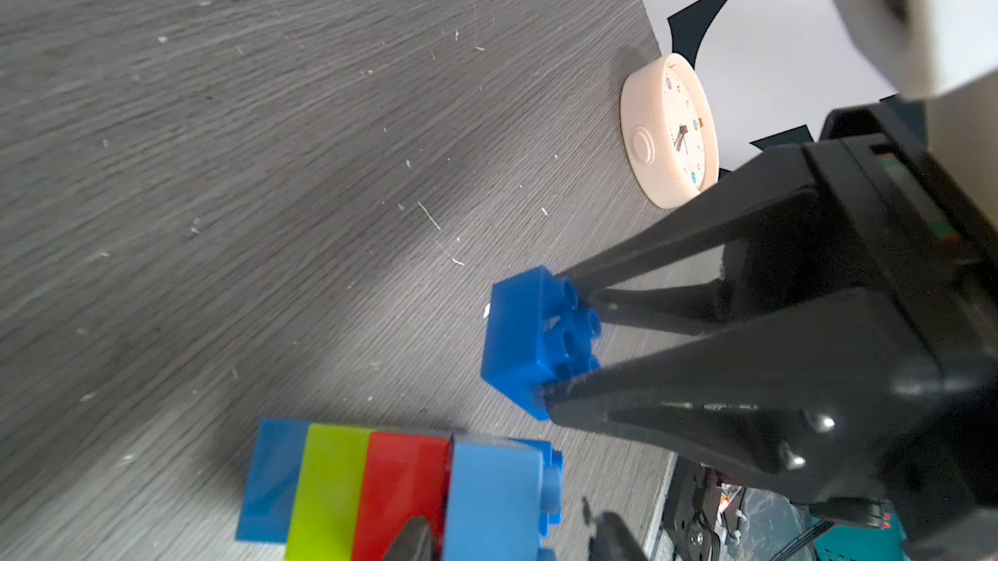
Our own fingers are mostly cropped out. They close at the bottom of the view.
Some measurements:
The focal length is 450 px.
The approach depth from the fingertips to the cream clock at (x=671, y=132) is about 31.4 centimetres.
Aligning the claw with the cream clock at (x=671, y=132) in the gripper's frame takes 13.4 centimetres right and 3.0 centimetres up.
